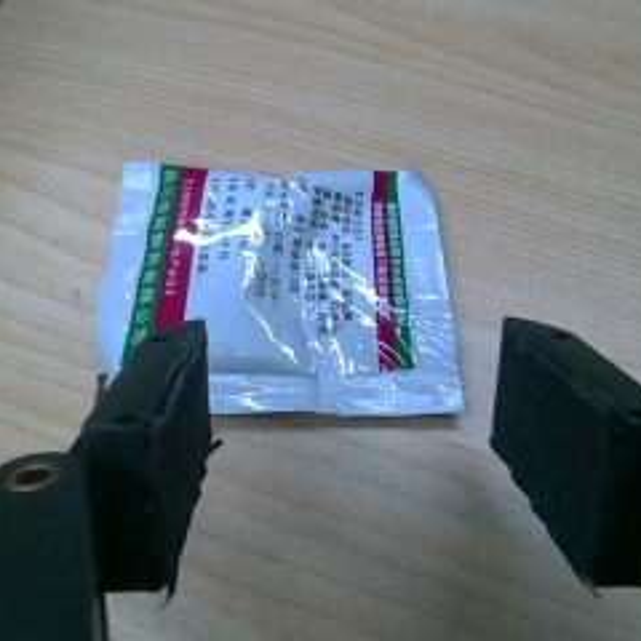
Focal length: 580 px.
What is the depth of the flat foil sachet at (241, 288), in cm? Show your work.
Actual size ~ 8.1 cm
Opposite edges: (104, 283), (450, 297)
Apparent size = sqrt((450 - 104)**2 + (297 - 283)**2) = 346 px
Depth = focal length * actual size / apparent size = 580 * 8.1 / 346 = 13.6 cm
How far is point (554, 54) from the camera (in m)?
0.179
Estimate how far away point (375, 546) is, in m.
0.112
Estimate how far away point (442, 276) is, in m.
0.135
